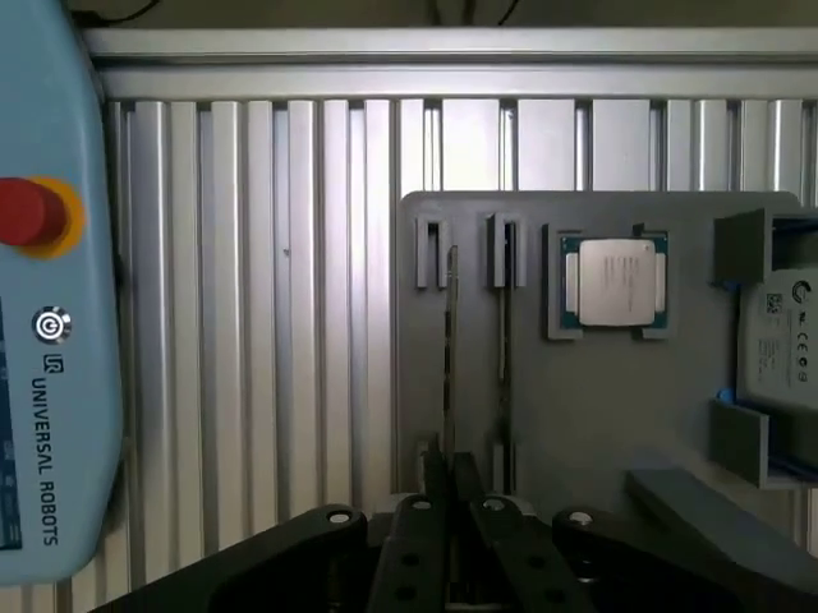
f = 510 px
Drag the square silver processor chip located at (617, 267) horizontally toward the nearest side edge of the frame. Which of its sides is at the back, left or right?
left
Listing the square silver processor chip located at (617, 267) and the red button located at (32, 211) by position from left to right, someone accidentally reversed the order. Which ended up last, the square silver processor chip located at (617, 267) or the red button located at (32, 211)?
the red button
Where would the red button located at (32, 211) land, top or bottom, once the image is given a quarter-turn counterclockwise?
bottom
